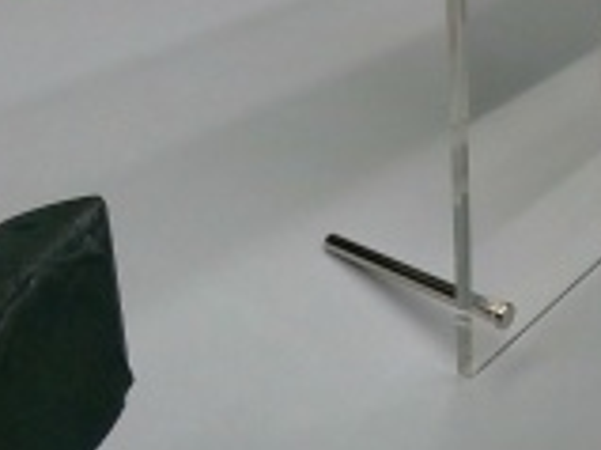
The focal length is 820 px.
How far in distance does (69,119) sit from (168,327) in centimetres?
12.6

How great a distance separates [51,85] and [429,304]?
194 mm

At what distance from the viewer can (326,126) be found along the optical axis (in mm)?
337

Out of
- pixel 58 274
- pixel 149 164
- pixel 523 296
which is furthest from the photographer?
pixel 149 164

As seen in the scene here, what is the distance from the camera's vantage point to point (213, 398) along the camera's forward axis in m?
0.224

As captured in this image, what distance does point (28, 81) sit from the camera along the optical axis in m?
0.359

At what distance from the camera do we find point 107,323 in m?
0.096

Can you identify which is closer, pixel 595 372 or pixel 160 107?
pixel 595 372

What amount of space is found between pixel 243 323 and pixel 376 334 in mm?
40

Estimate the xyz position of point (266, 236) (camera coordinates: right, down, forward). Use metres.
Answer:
(-0.011, 0.004, 0.281)

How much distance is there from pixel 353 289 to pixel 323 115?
10.6 centimetres

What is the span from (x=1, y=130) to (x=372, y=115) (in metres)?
0.144

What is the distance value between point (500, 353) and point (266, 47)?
0.681 ft

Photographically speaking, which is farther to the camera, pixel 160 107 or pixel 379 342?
pixel 160 107

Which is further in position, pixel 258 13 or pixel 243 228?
pixel 258 13

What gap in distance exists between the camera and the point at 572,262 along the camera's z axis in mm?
273

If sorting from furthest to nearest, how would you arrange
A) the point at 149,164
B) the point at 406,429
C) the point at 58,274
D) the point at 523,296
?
the point at 149,164 > the point at 523,296 > the point at 406,429 > the point at 58,274

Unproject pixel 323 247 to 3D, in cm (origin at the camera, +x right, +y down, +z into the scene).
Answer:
(0.8, 0.8, 27.7)

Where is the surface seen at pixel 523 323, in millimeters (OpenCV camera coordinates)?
(70, 31, 249)

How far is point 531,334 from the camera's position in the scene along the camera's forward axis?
0.806ft

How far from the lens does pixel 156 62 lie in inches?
14.83

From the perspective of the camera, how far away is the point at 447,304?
255mm

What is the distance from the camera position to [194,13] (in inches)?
16.45
